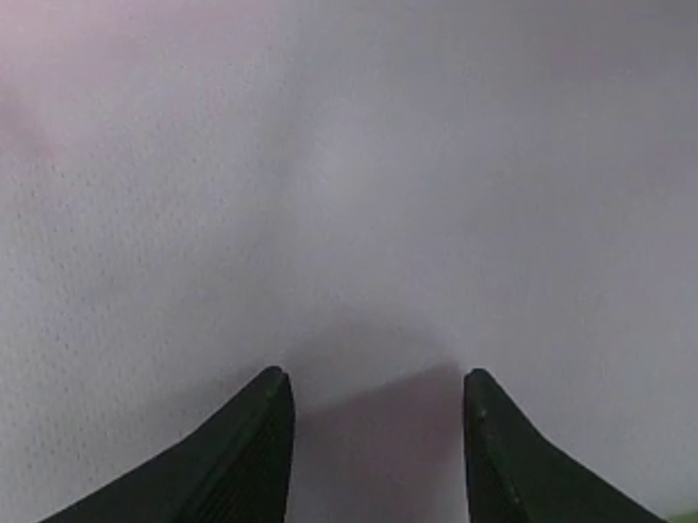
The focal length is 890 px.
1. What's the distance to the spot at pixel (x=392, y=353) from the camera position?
It's 155 mm away.
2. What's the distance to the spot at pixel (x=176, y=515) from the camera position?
It's 86 mm away.
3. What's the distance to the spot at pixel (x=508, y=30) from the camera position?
It's 148 mm away.
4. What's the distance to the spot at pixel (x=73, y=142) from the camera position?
It's 140 mm away.
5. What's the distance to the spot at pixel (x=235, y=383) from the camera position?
It's 152 mm away.
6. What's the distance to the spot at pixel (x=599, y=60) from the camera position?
It's 150 mm away.
